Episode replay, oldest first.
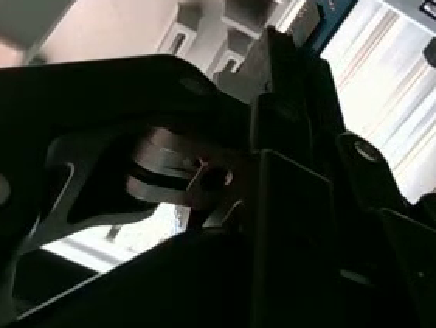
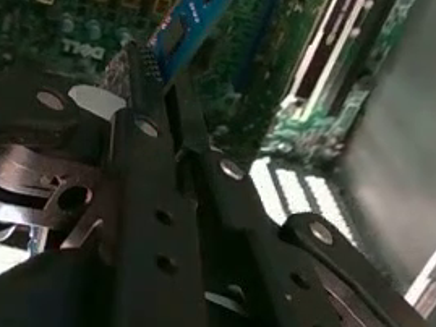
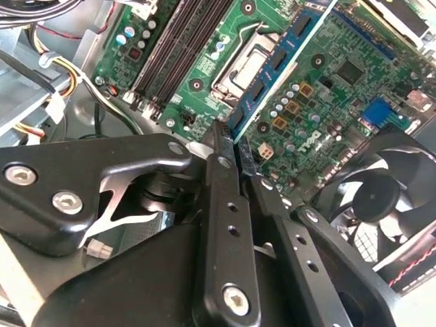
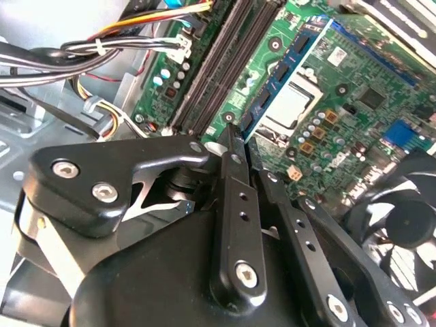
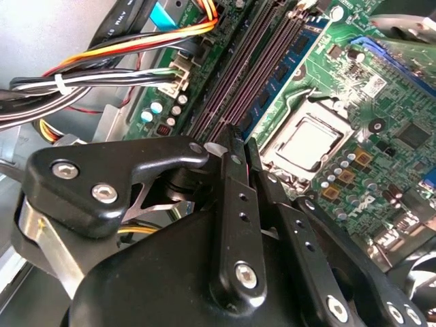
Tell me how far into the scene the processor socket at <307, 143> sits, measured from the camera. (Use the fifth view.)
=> 7.7 inches
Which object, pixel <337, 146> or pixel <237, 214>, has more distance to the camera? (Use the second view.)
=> pixel <337, 146>
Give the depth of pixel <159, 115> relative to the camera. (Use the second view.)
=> 5.4 inches
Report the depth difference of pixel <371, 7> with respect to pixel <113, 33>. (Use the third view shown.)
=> -2.6 inches
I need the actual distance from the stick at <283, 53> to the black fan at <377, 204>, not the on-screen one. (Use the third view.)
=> 5.2 inches
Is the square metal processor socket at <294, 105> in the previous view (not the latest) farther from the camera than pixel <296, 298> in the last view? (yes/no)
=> yes
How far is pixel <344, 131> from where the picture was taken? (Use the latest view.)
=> 7.5 inches
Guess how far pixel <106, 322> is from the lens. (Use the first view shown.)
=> 2.8 inches
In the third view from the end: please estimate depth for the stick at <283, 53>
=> 6.1 inches
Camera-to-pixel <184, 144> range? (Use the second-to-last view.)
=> 4.5 inches
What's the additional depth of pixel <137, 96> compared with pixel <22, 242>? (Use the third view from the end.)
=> 7.8 inches
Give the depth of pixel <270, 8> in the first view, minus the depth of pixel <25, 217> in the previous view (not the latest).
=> 11.1 inches
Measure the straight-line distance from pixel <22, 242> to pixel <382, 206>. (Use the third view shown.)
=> 8.5 inches
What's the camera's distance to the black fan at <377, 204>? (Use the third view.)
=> 8.8 inches
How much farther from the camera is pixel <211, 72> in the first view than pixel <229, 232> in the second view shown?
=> 11.3 inches
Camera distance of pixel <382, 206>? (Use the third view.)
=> 8.7 inches
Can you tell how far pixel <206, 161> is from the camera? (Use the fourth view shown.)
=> 4.6 inches
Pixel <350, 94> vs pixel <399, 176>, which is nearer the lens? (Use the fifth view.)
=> pixel <350, 94>
